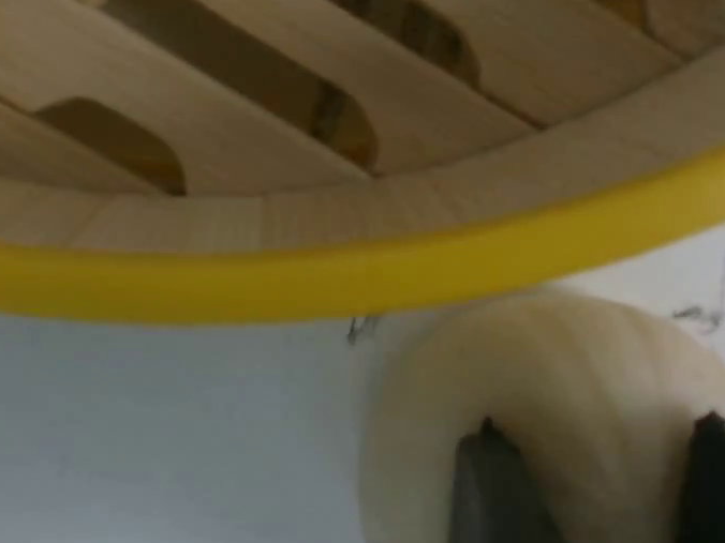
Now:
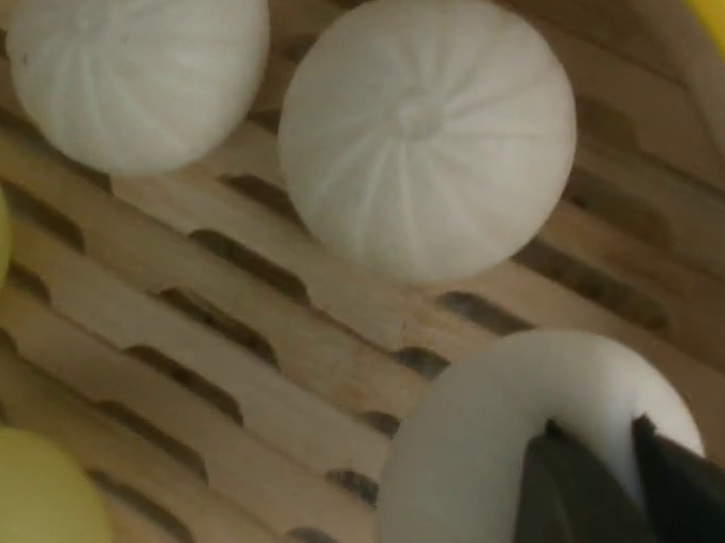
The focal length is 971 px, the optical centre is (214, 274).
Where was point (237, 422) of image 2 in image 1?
out of view
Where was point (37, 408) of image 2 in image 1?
out of view
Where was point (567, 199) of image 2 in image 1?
out of view
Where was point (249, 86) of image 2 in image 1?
out of view
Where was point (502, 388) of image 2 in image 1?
moved
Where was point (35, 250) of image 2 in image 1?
out of view
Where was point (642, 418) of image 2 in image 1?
on the gripper
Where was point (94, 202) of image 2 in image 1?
out of view
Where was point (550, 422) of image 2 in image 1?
on the gripper
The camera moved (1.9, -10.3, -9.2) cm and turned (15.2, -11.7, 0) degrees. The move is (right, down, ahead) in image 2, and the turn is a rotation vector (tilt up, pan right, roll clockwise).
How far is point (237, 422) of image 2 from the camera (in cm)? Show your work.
Same point in image 1: out of view, so can't triangulate
Depth by eye ≈ 20.4 cm
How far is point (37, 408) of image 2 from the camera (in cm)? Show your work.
Same point in image 1: out of view, so can't triangulate
Depth by eye ≈ 21.6 cm
